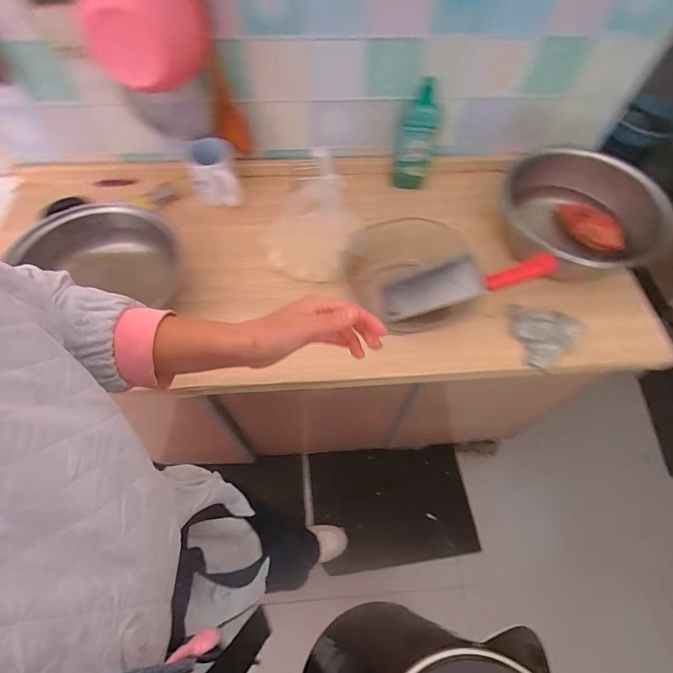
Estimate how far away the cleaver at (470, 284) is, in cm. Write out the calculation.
Opposite edges: (382, 310), (554, 255)
Physical span ≈ 29.3 cm
Apparent span = sqrt((554 - 382)^2 + (310 - 255)^2) = 181 px
Focal length ≈ 380 px
Depth = focal length * physical span / apparent span = 380 * 29.3 / 181 = 61.5 cm
